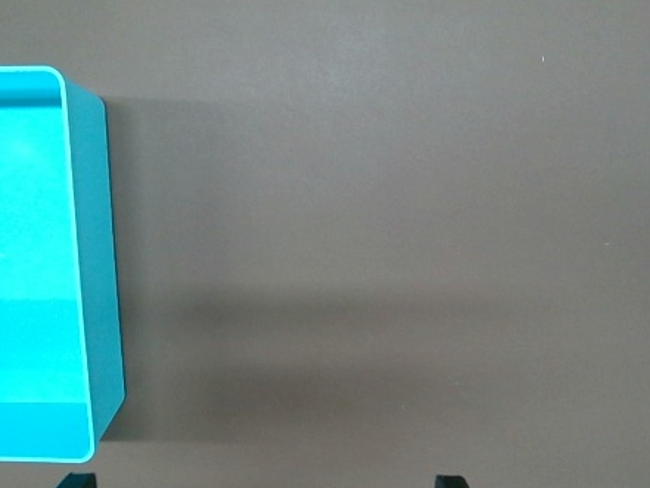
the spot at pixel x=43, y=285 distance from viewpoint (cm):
54.9
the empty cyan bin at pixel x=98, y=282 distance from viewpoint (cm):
49.1
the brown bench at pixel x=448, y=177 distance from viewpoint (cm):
53.3
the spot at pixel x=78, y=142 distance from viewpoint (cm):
45.6
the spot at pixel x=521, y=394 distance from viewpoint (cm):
56.1
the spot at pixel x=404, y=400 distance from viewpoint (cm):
56.3
